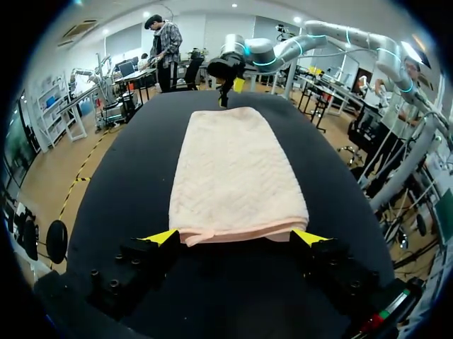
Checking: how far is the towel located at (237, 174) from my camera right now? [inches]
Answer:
10 inches
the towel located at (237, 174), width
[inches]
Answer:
8 inches
